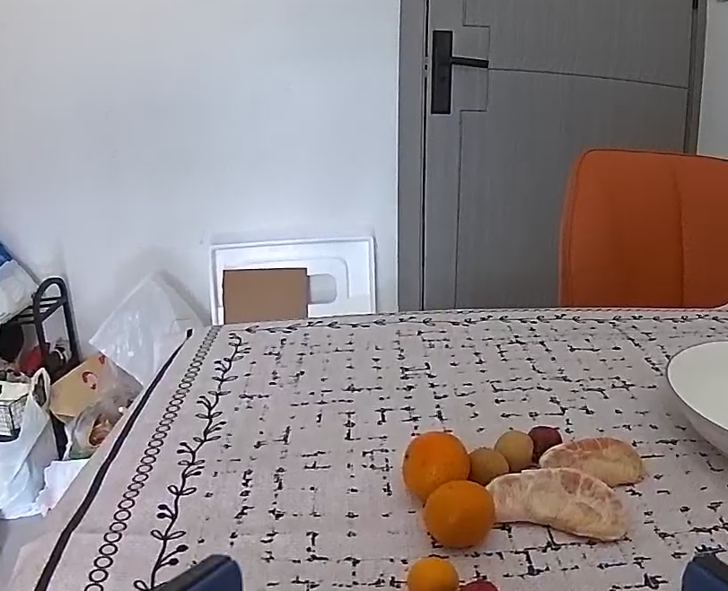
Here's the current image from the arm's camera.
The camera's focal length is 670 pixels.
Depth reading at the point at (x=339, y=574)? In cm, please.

Its depth is about 32cm.

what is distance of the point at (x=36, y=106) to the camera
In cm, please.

Depth: 176cm.

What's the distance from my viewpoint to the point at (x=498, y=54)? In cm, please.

Close to 176cm.

